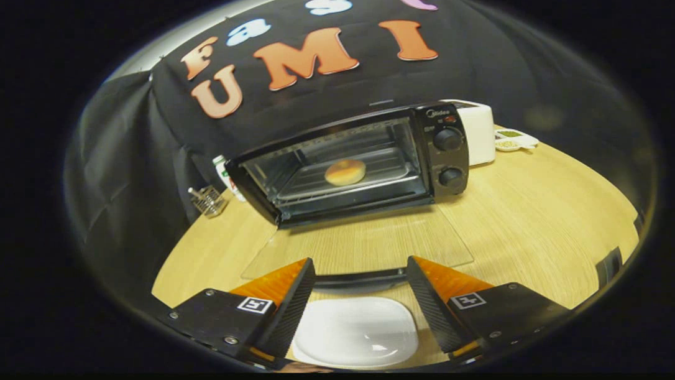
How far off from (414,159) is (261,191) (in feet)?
0.837

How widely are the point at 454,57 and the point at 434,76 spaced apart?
0.451 feet

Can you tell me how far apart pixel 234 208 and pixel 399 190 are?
60.5 cm

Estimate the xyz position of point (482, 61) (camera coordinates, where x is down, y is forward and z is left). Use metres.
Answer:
(-0.588, 0.480, -0.543)

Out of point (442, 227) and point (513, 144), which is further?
point (513, 144)

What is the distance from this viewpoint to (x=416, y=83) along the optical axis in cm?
61.5

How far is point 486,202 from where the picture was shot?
0.253 m

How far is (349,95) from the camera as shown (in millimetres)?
683

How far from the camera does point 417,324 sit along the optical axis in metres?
0.148

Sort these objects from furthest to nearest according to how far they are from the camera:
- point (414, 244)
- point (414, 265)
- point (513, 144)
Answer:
1. point (513, 144)
2. point (414, 244)
3. point (414, 265)

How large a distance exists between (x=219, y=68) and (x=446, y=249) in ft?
3.402

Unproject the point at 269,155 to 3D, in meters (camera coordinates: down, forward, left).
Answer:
(-0.059, 0.291, 0.103)

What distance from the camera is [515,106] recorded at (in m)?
0.553

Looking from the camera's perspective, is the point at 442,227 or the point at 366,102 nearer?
the point at 442,227

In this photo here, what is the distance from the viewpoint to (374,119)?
24.4 cm

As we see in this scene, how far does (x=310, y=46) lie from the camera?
1.828ft

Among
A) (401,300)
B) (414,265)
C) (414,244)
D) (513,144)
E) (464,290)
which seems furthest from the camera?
(513,144)

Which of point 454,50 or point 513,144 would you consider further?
point 454,50

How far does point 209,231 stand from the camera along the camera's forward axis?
581 millimetres

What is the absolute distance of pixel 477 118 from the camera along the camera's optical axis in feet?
0.967

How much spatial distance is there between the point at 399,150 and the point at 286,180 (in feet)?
0.792

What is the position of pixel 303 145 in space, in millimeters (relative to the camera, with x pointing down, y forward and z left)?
(-71, 280, 50)

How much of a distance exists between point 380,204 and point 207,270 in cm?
42.4
